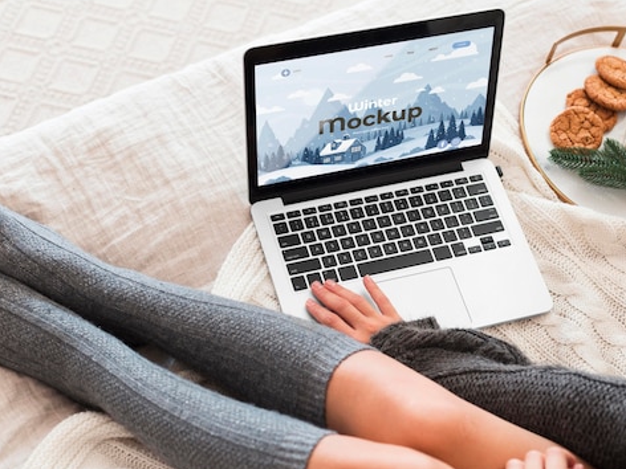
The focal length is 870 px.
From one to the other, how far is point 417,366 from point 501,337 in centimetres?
12

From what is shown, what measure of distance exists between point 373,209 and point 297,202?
9cm

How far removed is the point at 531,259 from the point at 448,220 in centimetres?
11

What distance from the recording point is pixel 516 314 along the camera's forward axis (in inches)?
39.3

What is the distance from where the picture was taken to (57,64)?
148 centimetres

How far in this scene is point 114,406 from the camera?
2.92ft

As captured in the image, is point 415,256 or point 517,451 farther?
point 415,256

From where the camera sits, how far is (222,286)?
101 cm

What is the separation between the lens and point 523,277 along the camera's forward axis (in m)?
1.02

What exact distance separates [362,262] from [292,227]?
9cm

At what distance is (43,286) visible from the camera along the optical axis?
3.34 feet

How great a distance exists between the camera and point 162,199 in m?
1.06

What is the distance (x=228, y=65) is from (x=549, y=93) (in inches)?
16.7

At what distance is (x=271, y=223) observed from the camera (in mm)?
1036

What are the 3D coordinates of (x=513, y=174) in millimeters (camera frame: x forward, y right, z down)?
(1096, 253, -76)

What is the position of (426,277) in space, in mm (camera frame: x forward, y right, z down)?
(1019, 133, 50)

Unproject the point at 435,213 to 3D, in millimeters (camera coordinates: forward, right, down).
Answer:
(1056, 149, -25)

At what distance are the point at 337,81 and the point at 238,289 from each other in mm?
263

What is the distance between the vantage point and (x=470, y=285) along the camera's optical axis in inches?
39.9

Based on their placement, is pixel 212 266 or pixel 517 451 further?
pixel 212 266
